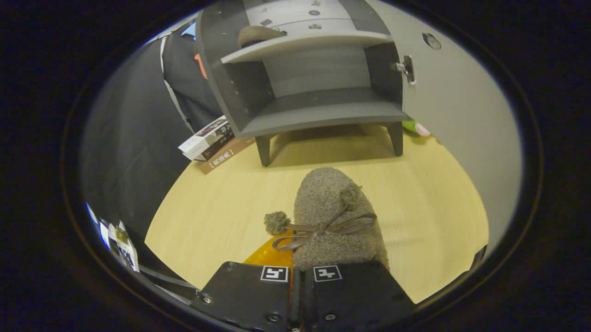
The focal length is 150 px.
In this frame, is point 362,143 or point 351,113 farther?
point 362,143

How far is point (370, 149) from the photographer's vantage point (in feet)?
1.179

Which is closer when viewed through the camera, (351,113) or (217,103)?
(351,113)

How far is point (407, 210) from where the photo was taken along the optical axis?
20.4 centimetres

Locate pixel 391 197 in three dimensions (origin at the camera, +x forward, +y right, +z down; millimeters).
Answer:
(237, 172, 65)

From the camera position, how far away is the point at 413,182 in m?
0.245

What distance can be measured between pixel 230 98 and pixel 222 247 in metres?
0.352

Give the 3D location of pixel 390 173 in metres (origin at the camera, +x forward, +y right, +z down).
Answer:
(0.283, 0.200, 0.015)

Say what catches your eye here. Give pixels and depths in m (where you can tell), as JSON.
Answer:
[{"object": "metal latch plate", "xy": [408, 69]}, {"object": "pale wooden tabletop", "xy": [216, 207], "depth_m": 0.314}]

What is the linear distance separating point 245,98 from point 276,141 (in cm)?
20.8

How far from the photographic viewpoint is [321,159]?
0.374 metres

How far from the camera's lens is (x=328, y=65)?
0.388 meters

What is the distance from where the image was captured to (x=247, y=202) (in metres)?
0.310

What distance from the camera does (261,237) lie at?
23.2 cm

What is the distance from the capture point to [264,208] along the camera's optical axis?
0.947 feet

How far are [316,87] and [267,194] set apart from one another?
1.467ft

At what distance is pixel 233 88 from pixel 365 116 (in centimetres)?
29.1

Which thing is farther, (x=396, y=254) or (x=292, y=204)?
(x=292, y=204)
